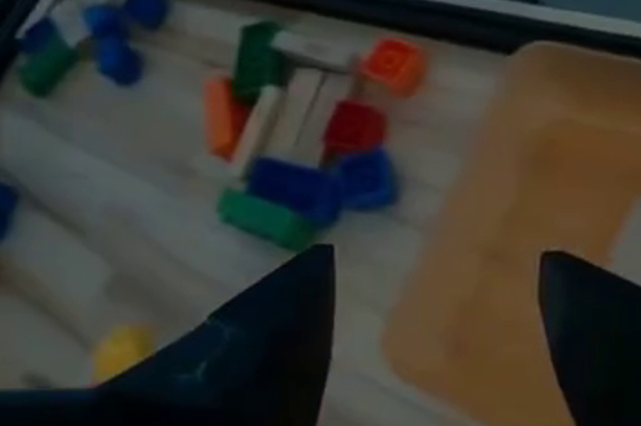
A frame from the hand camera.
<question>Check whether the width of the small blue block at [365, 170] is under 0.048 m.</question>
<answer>yes</answer>
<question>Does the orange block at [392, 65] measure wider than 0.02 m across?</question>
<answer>yes</answer>
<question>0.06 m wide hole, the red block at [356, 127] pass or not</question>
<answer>yes</answer>
